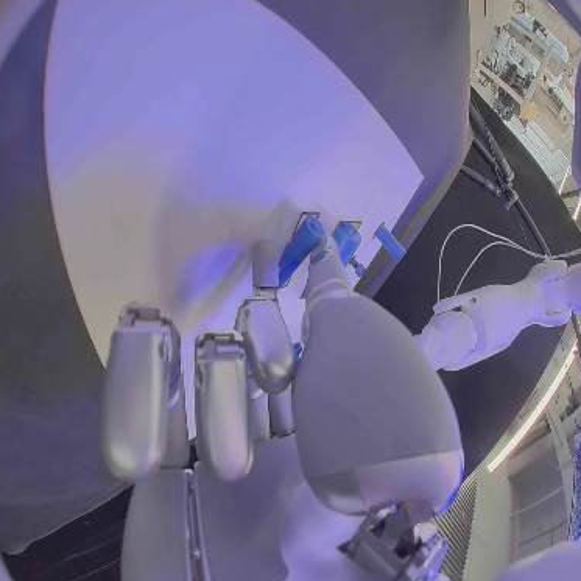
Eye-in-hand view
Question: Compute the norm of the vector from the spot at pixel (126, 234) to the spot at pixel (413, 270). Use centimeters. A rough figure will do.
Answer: approximately 77 centimeters

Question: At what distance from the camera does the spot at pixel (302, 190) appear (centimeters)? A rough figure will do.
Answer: approximately 13 centimeters

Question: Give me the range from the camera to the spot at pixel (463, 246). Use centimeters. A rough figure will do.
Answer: approximately 55 centimeters

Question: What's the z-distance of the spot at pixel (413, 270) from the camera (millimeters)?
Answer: approximately 657 millimeters

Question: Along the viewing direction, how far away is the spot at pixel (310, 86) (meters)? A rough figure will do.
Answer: approximately 0.08 meters

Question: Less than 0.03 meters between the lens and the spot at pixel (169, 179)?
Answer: no

